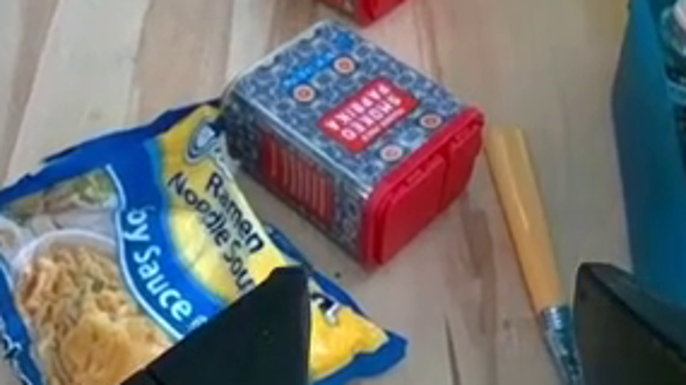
What's the camera depth reading for point <395, 357>? Roughly is fine.
~278mm.
Farther one, point <119, 345> or point <593, 133>?
Point <593, 133>.
depth from camera for point <521, 328>
Roughly is fine.
~294mm.
